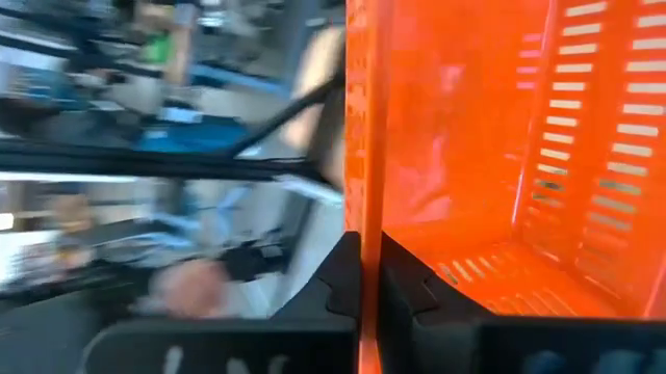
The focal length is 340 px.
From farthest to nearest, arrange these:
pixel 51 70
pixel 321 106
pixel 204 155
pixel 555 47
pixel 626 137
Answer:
pixel 51 70 → pixel 321 106 → pixel 204 155 → pixel 555 47 → pixel 626 137

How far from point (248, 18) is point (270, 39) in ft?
1.210

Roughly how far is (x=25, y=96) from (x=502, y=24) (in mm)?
3402

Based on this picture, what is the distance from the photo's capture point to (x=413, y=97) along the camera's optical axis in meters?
0.195

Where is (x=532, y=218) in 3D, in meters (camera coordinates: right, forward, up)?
(0.139, 0.234, -0.022)

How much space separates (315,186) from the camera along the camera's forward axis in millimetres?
675

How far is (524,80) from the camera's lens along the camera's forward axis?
213 mm

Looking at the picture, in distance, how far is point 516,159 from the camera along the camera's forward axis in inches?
9.06

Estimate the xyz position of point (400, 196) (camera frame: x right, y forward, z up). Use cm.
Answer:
(4.2, 21.3, -0.6)

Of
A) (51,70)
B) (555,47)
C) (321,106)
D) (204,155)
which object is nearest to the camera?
(555,47)

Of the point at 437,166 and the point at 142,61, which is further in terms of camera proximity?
the point at 142,61

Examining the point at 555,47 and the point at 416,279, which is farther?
the point at 555,47

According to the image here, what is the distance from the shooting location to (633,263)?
0.606 ft

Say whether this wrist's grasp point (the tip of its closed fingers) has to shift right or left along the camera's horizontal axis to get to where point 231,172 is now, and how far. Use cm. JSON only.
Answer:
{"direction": "left", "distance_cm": 19.1}

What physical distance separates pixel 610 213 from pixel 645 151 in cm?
3.8

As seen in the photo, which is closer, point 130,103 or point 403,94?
point 403,94

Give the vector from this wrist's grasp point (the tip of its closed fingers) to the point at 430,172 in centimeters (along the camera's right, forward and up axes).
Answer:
(5.1, 10.5, 2.7)

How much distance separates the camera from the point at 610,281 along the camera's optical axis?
0.641 ft

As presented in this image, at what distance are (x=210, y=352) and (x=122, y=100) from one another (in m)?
3.331

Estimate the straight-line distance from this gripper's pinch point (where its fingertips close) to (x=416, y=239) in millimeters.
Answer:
127

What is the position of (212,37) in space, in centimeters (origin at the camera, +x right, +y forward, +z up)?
(-95.3, 268.7, 118.9)

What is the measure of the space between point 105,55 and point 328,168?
9.419ft

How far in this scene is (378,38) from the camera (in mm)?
76

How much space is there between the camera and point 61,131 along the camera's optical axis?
2.592 m

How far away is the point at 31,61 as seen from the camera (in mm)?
2542

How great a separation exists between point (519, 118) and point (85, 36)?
10.993ft

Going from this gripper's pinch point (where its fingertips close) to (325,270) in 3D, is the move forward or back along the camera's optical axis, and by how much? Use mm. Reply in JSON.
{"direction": "back", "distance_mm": 35}
